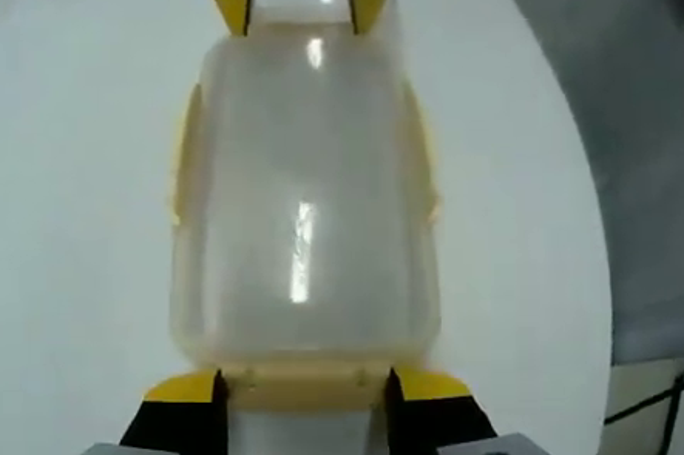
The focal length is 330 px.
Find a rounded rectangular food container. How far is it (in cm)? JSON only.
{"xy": [304, 201], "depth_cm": 14.6}
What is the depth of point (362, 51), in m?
0.178
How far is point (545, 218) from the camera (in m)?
0.145
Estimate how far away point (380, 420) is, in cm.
11.5
